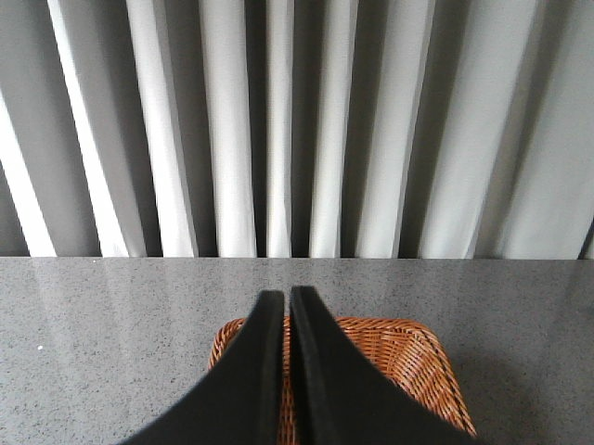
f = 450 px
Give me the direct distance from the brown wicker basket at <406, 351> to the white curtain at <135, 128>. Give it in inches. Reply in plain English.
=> Straight-line distance, the brown wicker basket at <406, 351> to the white curtain at <135, 128>: 18.7 inches.
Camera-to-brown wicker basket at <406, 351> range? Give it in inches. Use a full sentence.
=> The distance between the camera and the brown wicker basket at <406, 351> comes out to 20.2 inches.
